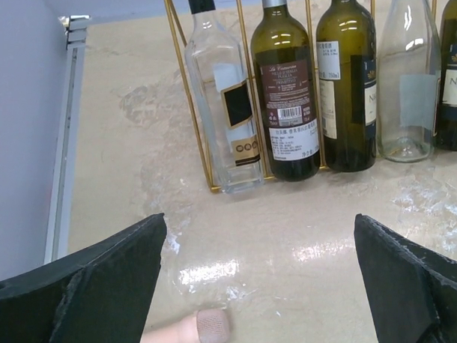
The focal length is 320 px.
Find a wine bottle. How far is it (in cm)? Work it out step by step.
Position in the image: (282, 54)
Opposite edges: (257, 85), (312, 78)
Size in the image = sqrt((312 - 257)^2 + (85 - 78)^2) = 55 px
Real size: about 6.8 cm
Distance from the camera = focal length * real size / size in the image = 320 * 6.8 / 55 = 39.6 cm
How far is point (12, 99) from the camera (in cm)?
48.2
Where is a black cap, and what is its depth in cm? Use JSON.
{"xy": [200, 2], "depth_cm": 35.6}
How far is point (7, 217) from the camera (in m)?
0.44
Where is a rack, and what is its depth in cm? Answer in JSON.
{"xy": [171, 13], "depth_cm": 40.2}
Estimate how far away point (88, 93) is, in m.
0.56
